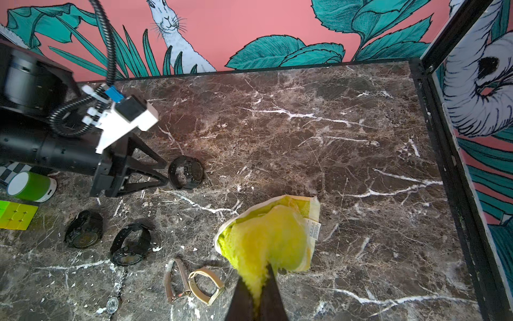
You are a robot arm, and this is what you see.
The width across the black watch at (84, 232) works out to seventy-eight millimetres.
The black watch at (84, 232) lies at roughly three hundred seventy-one millimetres from the camera.
